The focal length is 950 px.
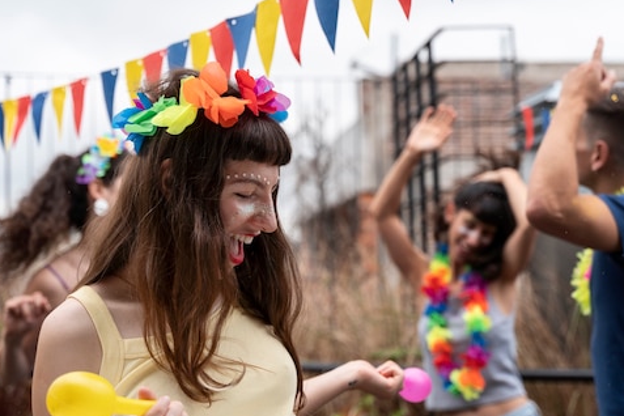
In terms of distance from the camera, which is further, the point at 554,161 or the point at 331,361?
the point at 331,361

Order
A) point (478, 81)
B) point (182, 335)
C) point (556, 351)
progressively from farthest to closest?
point (478, 81) → point (556, 351) → point (182, 335)

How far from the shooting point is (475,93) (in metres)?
9.32

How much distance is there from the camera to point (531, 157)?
22.2ft

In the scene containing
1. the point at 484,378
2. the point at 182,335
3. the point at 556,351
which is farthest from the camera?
the point at 556,351

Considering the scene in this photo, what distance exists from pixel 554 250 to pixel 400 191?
8.60 feet

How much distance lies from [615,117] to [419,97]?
4.35m

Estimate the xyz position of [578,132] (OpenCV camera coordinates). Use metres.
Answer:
(0.77, -0.22, 2.72)

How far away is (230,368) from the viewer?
5.54ft

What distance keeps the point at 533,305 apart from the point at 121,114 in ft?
14.3

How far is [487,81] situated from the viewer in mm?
11256

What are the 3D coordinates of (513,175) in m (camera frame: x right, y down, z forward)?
(0.83, -0.13, 3.88)

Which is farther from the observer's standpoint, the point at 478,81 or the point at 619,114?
the point at 478,81

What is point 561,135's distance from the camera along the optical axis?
8.12 ft

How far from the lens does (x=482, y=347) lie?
372 cm

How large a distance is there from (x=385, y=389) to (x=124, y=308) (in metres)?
0.67

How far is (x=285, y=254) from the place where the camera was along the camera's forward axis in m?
1.97

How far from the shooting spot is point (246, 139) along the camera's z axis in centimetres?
173

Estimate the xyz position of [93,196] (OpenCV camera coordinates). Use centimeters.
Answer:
(-73, -4, 320)

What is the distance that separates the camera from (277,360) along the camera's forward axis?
5.87 ft

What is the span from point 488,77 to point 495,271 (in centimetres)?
886

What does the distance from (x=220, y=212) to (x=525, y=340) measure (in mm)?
4075

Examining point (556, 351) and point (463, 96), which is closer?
point (556, 351)
